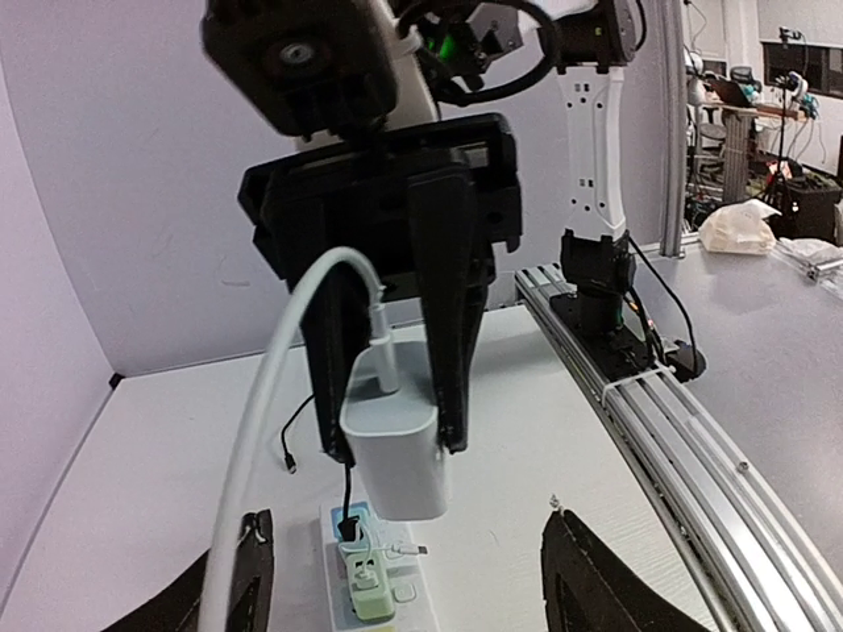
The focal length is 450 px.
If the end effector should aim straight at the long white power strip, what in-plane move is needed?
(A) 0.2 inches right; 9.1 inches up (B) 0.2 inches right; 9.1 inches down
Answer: B
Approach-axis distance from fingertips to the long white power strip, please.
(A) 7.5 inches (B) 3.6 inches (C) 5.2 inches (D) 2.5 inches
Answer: B
